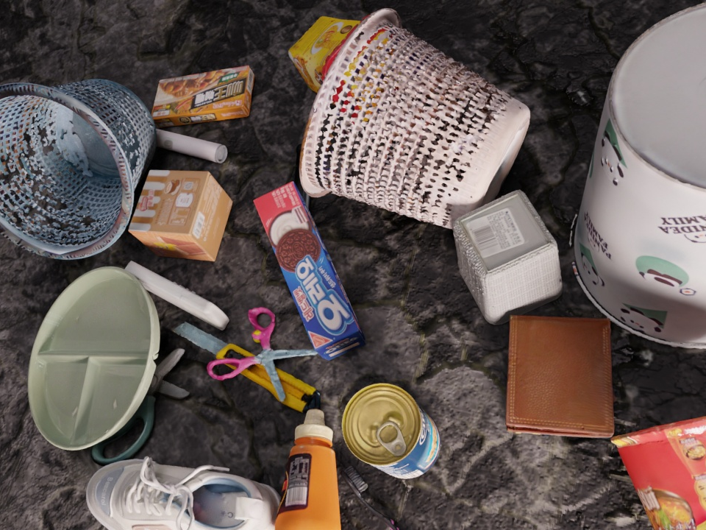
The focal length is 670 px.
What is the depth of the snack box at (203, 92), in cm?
100.6
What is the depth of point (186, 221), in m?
0.85
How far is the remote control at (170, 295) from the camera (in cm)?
85.2
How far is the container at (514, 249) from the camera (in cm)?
70.2
